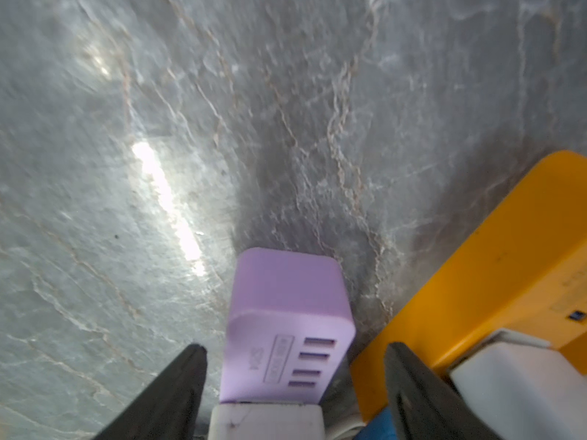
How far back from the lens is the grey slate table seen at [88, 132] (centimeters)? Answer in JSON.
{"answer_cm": 8}
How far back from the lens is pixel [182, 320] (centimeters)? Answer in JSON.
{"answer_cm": 13}
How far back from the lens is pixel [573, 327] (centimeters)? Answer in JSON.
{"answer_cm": 10}
